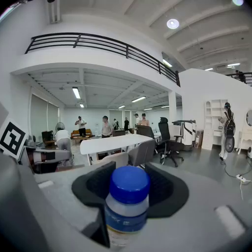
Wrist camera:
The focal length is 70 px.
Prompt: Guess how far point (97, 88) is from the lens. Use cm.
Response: 314.5 centimeters

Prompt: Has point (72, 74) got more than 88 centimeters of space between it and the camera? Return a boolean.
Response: True

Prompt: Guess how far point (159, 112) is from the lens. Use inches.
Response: 224.8 inches

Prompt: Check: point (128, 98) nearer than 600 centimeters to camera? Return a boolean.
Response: True

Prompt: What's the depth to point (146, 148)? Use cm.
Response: 96.4 centimeters

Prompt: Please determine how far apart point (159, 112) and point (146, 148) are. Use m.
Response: 5.544 meters

